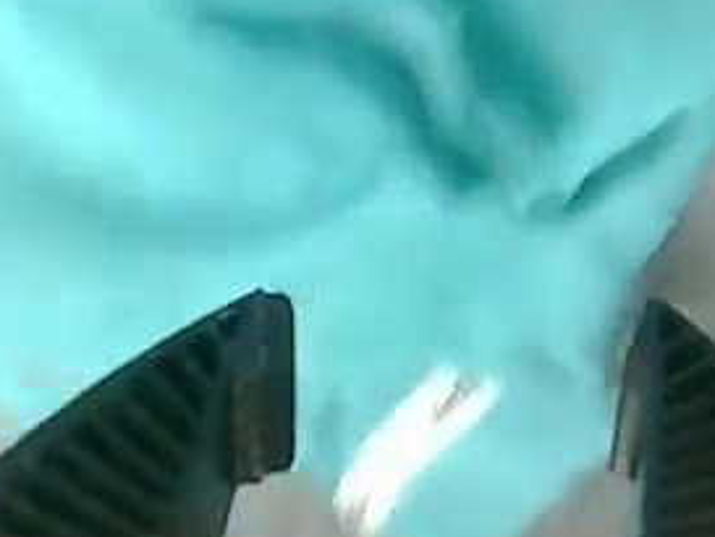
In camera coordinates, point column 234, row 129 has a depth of 7.3 in.
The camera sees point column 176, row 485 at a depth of 4.0 in.
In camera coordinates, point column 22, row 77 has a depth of 7.4 in.
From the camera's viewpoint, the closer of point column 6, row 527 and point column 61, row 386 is point column 6, row 527.
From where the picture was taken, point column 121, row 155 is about 7.5 in away.
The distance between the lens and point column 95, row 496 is 3.9 in.
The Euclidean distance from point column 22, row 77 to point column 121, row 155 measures 0.8 in.
